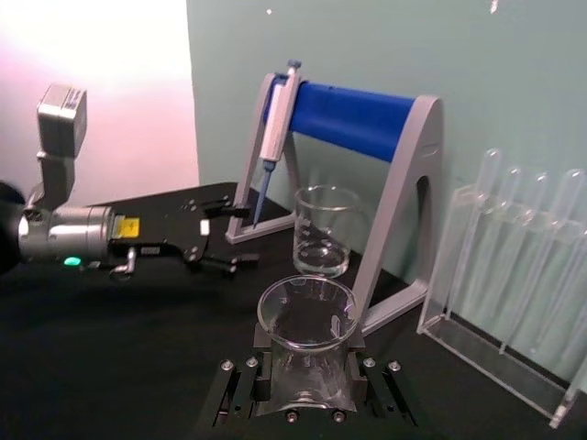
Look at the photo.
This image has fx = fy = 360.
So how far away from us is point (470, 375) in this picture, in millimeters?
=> 379 millimeters
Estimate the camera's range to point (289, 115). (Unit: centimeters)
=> 49.5 centimeters
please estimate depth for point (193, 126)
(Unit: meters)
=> 1.045 meters
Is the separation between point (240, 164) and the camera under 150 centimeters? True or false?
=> true
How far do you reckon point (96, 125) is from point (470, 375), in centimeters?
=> 96.3 centimeters
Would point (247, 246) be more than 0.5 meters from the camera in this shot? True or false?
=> true
